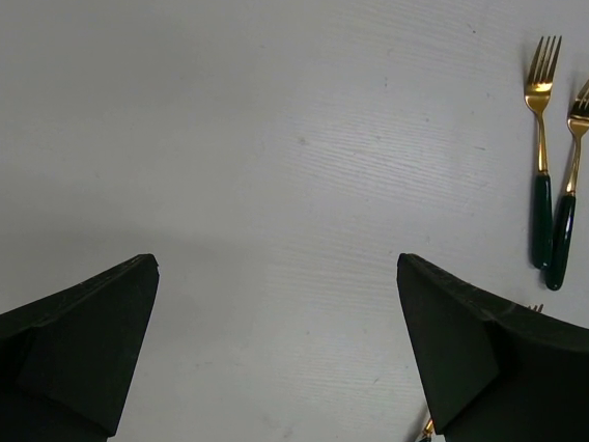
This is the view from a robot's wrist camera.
- Give the depth of the white table seen at (267,119) relative to the camera.
(1) 0.309 metres
(2) 0.578 metres
- 1
- Can you tell how far the spot at pixel (587,240) is from the camera?
(1) 0.719 metres
(2) 1.430 metres
(3) 0.182 metres
(4) 0.361 metres
- 4
- Of the two, the spot at pixel (414,378) and the spot at pixel (162,146), which one is farther back?
(1) the spot at pixel (414,378)
(2) the spot at pixel (162,146)
- 1
- Could you estimate how far the spot at pixel (278,5) is from the camera?
(1) 0.425 metres
(2) 0.302 metres
- 2
